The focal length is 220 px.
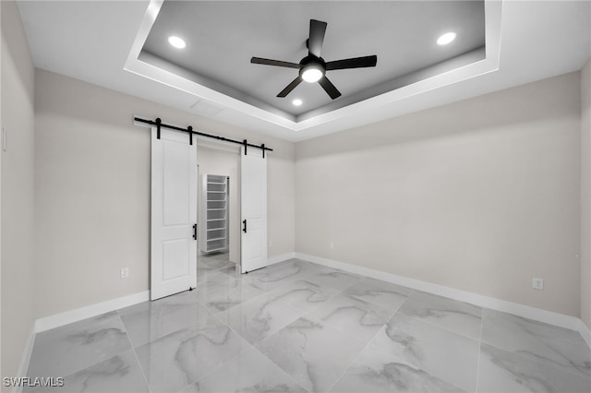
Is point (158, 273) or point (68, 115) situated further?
point (158, 273)

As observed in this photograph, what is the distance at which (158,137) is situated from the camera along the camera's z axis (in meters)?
3.18

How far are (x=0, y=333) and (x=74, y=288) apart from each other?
1470mm

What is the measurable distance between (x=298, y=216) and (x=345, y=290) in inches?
86.4

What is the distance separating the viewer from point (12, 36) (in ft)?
5.21

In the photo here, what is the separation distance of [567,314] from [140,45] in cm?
529

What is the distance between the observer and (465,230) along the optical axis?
3100 mm

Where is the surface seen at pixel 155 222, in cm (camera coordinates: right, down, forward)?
(-196, 37, 314)

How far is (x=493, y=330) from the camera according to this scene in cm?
239

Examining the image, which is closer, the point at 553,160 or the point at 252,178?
the point at 553,160

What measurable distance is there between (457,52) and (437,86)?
0.42m

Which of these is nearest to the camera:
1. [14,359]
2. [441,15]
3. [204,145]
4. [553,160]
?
[14,359]

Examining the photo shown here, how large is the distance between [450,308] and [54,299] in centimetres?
465

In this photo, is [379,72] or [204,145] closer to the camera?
[379,72]

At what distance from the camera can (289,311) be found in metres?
2.81

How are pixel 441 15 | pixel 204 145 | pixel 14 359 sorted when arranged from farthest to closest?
pixel 204 145, pixel 441 15, pixel 14 359

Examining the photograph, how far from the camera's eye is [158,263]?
10.3ft

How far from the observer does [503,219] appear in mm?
2830

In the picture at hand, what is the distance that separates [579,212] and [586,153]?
0.64m

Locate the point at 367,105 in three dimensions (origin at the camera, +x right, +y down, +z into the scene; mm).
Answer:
(1122, -1426, 3504)

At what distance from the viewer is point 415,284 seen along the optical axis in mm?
3527

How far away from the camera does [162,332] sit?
2.34 metres

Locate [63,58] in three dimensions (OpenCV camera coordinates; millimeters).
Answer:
(-2338, -1390, 2250)
